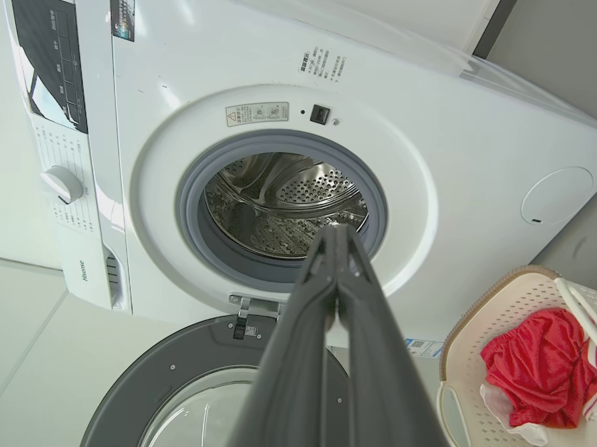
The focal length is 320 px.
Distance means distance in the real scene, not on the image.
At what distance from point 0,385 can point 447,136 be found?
1.446 m

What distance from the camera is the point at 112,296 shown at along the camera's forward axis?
0.669 meters

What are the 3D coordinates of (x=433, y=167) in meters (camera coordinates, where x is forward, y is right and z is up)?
(0.444, 0.191, 0.080)

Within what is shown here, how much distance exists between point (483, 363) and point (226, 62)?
0.649 metres

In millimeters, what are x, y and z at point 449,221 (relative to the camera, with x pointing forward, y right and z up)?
(506, 245, 4)

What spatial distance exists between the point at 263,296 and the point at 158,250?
0.218m

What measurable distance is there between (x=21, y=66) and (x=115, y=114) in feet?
0.408

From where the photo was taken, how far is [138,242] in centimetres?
57.4

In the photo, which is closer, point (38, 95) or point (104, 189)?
point (38, 95)

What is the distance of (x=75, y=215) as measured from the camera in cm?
55.3

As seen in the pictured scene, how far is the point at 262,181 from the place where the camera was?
917mm

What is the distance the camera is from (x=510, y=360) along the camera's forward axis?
0.486 metres

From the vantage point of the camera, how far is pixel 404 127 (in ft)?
1.338

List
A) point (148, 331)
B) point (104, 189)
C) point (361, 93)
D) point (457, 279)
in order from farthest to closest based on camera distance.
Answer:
point (148, 331), point (457, 279), point (104, 189), point (361, 93)

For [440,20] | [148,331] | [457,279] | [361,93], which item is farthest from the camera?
[148,331]

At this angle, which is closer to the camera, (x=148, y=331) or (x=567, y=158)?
(x=567, y=158)

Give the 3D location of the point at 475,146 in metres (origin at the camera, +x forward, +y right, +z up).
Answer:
(0.422, 0.243, 0.106)

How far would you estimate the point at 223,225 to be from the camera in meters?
0.637

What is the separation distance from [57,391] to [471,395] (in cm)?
121.1

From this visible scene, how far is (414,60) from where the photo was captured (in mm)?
360

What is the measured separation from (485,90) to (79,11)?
1.550 feet

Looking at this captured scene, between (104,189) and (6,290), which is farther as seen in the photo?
(6,290)

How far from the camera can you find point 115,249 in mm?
590
